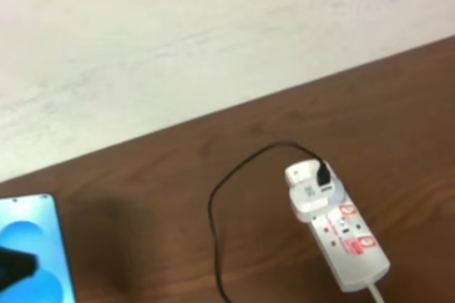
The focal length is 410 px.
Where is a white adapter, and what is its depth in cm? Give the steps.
Pixel: (324, 208)
Opposite edges: (314, 236), (356, 209)
Size in pixels = √((356 - 314)² + (236 - 209)²) = 50 px
Actual size ≈ 7.0 cm
Distance = focal length × actual size / size in pixels = 410 × 7.0 / 50 = 57.4 cm
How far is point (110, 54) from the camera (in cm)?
63.3
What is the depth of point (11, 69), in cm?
61.4
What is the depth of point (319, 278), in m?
0.516
